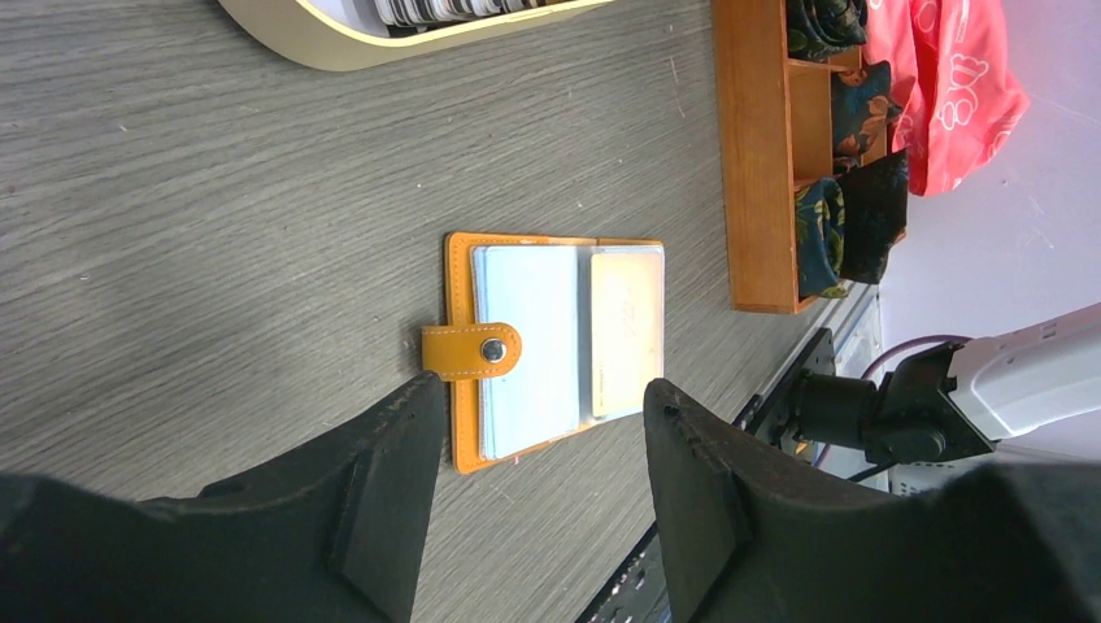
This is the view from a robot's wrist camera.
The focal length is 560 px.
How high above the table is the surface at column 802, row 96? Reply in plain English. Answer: Relative to the table, the height of the surface at column 802, row 96 is 3.0 centimetres.
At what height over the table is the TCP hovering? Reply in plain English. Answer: The fingertips are 9.1 centimetres off the table.
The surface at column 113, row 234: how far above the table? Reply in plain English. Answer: Relative to the table, the height of the surface at column 113, row 234 is 0.0 centimetres.
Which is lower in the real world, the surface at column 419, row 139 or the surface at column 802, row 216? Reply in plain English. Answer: The one that's lower is the surface at column 419, row 139.
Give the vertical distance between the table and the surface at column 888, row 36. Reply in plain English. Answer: The surface at column 888, row 36 is 6.3 centimetres above the table.
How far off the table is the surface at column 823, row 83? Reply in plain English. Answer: The surface at column 823, row 83 is 4.5 centimetres above the table.
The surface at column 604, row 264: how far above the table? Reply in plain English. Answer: Relative to the table, the height of the surface at column 604, row 264 is 1.5 centimetres.
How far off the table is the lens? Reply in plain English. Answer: The lens's height over the table is 19.4 centimetres.
